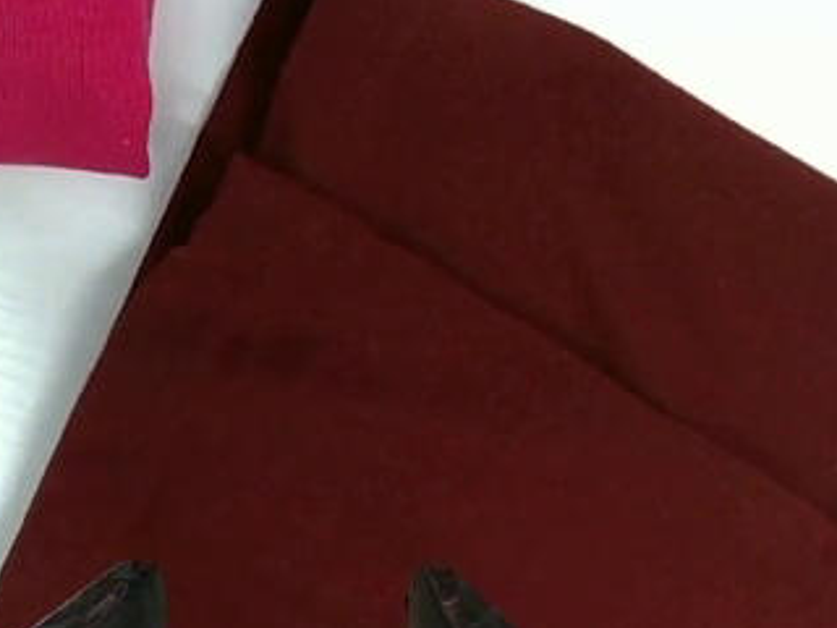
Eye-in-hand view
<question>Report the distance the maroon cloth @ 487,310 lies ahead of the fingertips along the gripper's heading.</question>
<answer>79 millimetres</answer>
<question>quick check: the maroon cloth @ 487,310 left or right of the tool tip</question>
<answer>right</answer>
